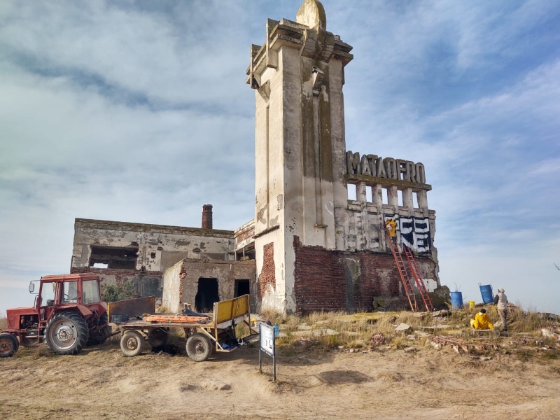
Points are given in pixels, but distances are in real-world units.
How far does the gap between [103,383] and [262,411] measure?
3760 millimetres

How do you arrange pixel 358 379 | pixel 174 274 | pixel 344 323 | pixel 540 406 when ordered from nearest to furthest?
pixel 540 406
pixel 358 379
pixel 344 323
pixel 174 274

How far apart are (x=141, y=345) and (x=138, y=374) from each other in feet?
5.22

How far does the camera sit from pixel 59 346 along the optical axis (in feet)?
36.1

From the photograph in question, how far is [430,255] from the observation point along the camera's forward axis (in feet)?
64.1

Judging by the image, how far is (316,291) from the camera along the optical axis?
652 inches

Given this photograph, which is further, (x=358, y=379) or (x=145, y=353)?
(x=145, y=353)

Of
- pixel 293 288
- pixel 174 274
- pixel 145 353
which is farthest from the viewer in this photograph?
pixel 174 274

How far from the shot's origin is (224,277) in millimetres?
18484

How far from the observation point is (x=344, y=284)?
1725cm

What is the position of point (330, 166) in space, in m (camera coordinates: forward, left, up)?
(18.38, -2.27, 1.96)

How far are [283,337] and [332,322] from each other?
9.02 feet

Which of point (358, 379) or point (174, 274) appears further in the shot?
point (174, 274)

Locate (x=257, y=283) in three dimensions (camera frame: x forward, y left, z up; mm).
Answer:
(18516, 994, -3328)

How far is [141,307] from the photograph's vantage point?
12797mm

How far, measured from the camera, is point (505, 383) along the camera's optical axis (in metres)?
8.11

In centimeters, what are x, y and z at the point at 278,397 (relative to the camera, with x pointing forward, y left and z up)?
(730, 3, -334)

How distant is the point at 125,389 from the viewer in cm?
793

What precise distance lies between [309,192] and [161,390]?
36.3 ft

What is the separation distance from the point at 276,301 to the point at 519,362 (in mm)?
9270

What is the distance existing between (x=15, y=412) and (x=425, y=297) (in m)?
16.1

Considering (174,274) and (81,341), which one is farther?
(174,274)

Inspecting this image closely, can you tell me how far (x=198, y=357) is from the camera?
378 inches
